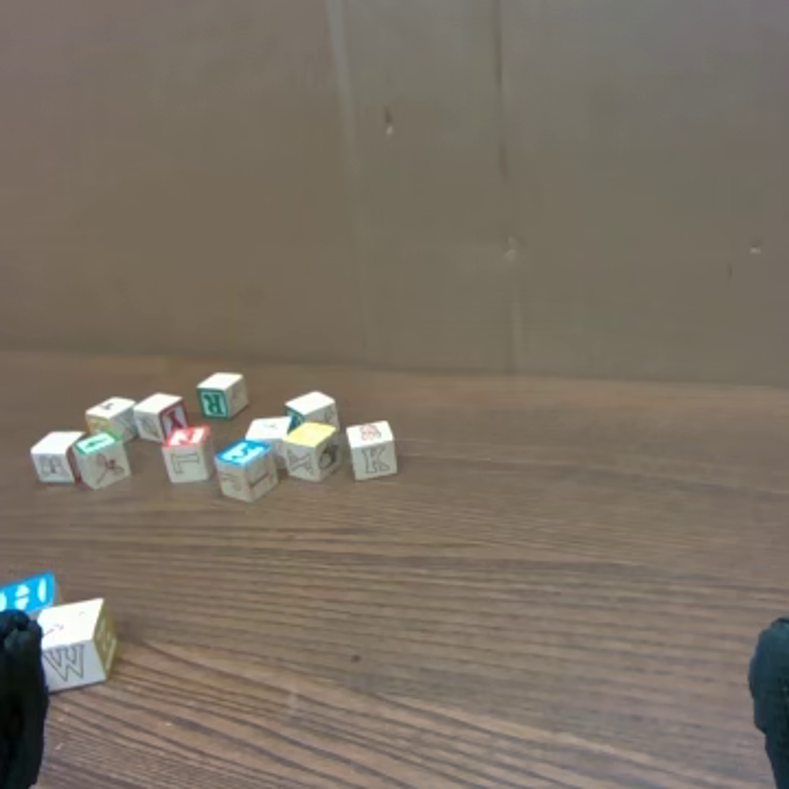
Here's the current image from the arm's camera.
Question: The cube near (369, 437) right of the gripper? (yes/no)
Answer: No.

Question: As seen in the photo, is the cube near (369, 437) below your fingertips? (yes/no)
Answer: No.

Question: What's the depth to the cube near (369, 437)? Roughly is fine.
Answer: 0.50 m.

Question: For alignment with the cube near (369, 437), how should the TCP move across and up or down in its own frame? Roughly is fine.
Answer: Left by 0.03 m, down by 0.17 m.

